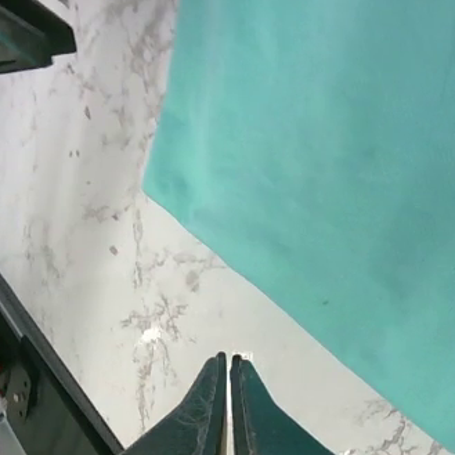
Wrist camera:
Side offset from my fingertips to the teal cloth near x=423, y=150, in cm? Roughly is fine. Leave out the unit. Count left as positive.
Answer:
-7
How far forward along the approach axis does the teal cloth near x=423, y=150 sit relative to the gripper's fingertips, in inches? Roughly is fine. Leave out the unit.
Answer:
3
